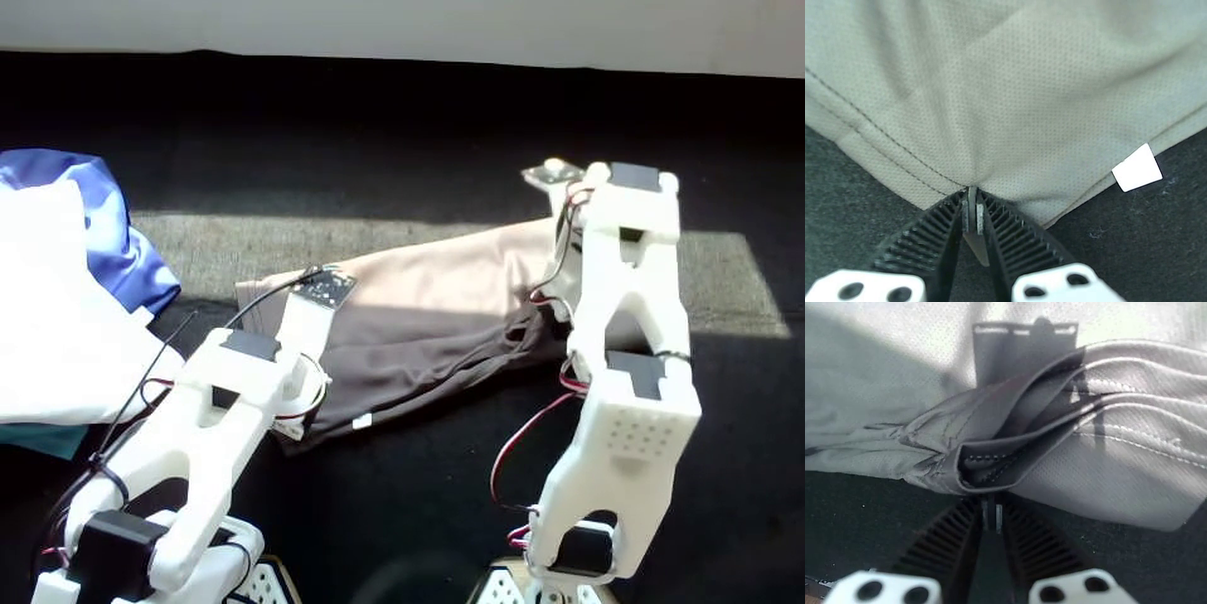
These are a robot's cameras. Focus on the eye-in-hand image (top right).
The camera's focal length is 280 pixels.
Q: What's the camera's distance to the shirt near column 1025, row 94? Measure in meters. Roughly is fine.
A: 0.13
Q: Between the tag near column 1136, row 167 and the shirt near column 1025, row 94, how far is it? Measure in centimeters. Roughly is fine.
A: 7
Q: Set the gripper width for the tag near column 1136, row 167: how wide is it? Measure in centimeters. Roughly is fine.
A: 2
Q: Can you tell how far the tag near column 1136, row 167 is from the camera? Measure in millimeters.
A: 145
